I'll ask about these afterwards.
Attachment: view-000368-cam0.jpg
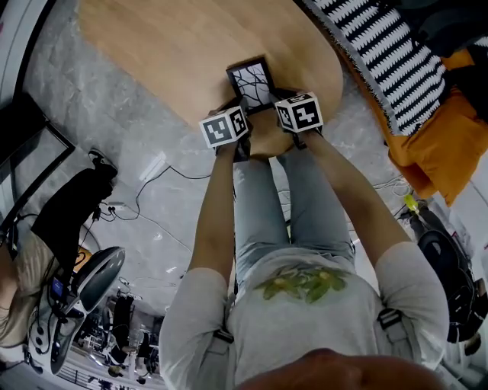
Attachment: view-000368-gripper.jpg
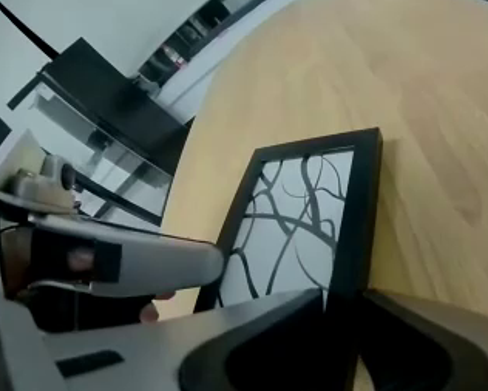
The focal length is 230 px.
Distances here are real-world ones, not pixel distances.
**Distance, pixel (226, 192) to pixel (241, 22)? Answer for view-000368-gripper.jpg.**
1.73 metres.

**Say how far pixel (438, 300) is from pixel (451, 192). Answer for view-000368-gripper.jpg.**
0.06 metres.

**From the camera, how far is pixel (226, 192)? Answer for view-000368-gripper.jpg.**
0.27 metres.

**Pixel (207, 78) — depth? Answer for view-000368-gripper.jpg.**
1.65 metres.

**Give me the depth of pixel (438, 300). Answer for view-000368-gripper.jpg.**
0.08 metres.

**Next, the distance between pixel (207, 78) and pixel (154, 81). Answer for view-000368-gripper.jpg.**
0.74 metres.

